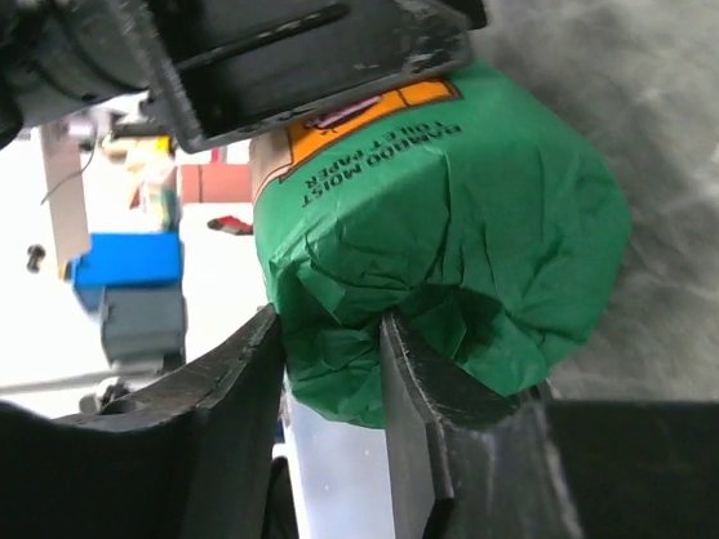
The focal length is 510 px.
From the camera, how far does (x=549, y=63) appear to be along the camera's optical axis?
20.1cm

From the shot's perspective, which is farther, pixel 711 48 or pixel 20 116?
pixel 20 116

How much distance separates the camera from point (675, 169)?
0.502 ft

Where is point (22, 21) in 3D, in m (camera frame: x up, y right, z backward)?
(0.089, -0.121, -0.175)

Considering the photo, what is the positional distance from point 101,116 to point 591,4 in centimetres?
85.9

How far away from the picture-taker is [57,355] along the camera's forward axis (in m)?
2.312

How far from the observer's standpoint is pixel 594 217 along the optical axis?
0.136m

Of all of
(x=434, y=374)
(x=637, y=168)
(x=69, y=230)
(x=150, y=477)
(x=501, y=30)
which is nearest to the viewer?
(x=150, y=477)

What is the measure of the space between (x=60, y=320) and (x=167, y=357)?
1.761 ft

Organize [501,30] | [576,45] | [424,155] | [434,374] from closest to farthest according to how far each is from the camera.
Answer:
[434,374] < [424,155] < [576,45] < [501,30]

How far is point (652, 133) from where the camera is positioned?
0.159 m

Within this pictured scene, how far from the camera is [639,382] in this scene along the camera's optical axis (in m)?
0.170

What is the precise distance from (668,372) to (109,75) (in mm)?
220

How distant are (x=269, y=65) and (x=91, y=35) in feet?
0.259

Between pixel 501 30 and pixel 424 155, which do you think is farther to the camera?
pixel 501 30

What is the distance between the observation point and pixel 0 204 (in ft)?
7.930

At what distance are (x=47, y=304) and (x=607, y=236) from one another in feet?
8.868

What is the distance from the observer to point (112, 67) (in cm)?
18.3

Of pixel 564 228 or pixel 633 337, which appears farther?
pixel 633 337

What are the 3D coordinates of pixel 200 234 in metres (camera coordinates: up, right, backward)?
(0.171, -0.764, -2.418)

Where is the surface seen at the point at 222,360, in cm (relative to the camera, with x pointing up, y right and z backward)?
(-1.7, -2.6, -9.8)

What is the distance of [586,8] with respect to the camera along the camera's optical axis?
181 millimetres

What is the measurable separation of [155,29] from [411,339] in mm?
104
